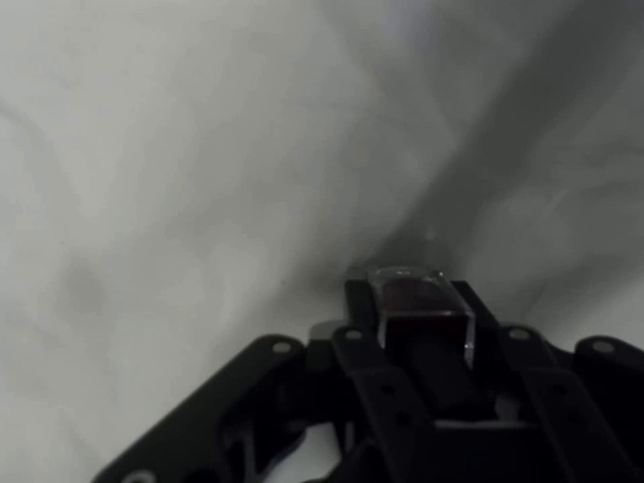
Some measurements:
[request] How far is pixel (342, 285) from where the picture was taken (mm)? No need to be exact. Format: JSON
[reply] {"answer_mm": 186}
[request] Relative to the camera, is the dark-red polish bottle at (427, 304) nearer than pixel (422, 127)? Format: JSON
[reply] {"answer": true}
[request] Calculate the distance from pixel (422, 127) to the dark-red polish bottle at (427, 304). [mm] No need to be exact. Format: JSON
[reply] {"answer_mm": 65}
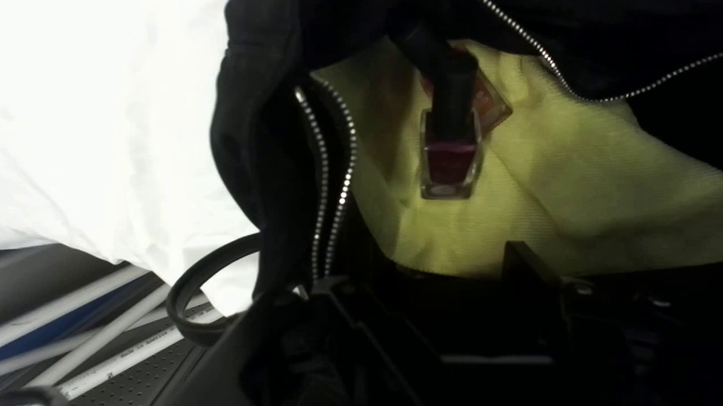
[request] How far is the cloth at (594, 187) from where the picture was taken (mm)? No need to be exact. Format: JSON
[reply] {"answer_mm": 213}
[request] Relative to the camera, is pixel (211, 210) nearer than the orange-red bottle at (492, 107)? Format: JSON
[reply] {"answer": false}
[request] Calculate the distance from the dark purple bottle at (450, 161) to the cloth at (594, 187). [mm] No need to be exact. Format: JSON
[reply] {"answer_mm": 76}
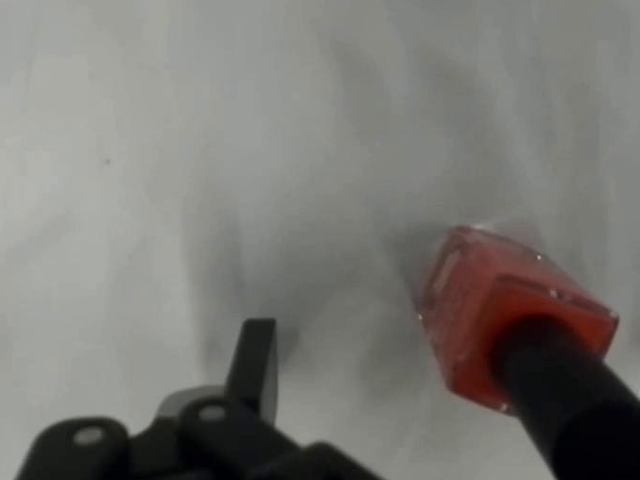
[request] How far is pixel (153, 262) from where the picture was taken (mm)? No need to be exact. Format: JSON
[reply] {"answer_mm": 177}
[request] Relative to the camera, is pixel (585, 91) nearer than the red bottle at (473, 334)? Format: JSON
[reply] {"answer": false}
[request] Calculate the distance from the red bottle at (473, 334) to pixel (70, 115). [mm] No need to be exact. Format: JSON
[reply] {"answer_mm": 107}
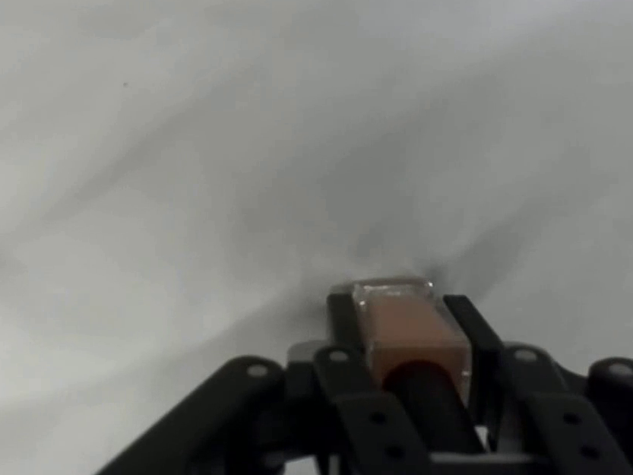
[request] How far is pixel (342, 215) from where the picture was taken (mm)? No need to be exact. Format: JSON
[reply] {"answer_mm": 175}
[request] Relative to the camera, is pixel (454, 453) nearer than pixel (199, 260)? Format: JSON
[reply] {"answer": true}
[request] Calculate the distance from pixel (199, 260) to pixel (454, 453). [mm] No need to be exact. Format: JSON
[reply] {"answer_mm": 98}
